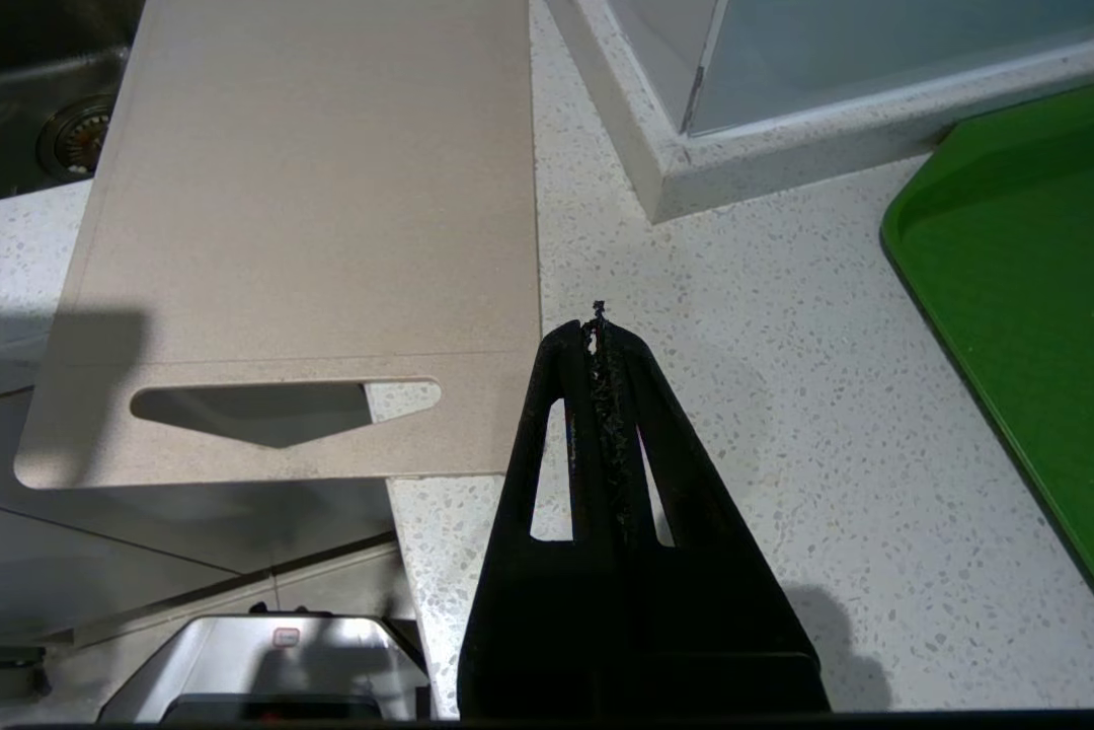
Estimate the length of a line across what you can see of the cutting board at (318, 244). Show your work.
Physical size ~ 25.0 cm
Edges: (77, 244), (535, 244)
Size in pixels = 535 - 77 = 458 px
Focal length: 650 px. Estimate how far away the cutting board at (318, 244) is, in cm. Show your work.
Distance = focal length * physical size / size in pixels = 650 * 25.0 / 458 = 35.5 cm
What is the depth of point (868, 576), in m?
0.27
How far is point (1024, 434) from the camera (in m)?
0.29
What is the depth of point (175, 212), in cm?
36.0
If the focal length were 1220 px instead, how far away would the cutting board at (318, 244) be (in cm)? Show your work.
Distance = focal length * physical size / size in pixels = 1220 * 25.0 / 458 = 66.6 cm
